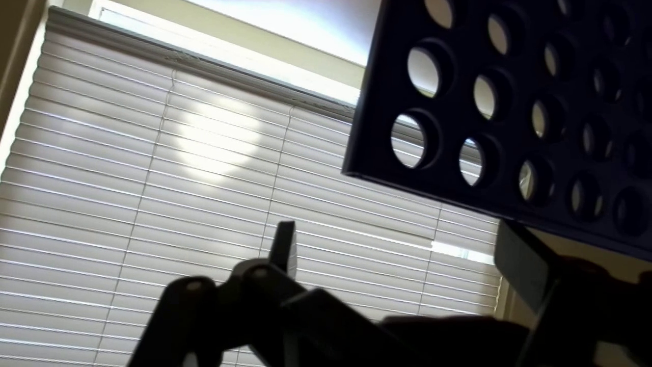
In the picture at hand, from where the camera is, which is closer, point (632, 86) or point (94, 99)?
point (632, 86)

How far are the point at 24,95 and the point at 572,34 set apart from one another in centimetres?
63.6

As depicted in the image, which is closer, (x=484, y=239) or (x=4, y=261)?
(x=4, y=261)

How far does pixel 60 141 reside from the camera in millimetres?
531

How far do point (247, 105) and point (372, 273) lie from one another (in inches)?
14.33

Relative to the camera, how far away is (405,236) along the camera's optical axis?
692mm

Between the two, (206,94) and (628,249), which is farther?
(206,94)

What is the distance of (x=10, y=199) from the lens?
51.1 centimetres

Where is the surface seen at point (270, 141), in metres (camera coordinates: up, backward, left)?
(0.073, -0.619, 0.096)

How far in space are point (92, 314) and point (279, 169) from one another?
346 mm

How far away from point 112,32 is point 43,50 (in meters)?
0.094

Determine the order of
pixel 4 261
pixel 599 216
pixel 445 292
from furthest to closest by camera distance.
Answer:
pixel 445 292 > pixel 4 261 > pixel 599 216

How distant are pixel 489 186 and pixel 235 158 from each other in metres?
0.490

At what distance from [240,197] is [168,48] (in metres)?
0.253

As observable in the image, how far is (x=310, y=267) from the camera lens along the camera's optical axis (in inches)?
25.22

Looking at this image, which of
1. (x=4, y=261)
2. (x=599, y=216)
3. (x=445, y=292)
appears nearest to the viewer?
(x=599, y=216)

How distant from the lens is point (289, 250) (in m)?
0.129

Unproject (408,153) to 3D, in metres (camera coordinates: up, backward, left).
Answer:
(0.060, -0.691, -0.149)

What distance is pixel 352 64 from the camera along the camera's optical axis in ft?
2.196

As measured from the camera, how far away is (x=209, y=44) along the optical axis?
618mm

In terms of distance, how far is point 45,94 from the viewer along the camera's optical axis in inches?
20.70

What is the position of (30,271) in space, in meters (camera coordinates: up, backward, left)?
(-0.119, -0.517, 0.411)

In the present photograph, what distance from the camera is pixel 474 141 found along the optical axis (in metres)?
0.173
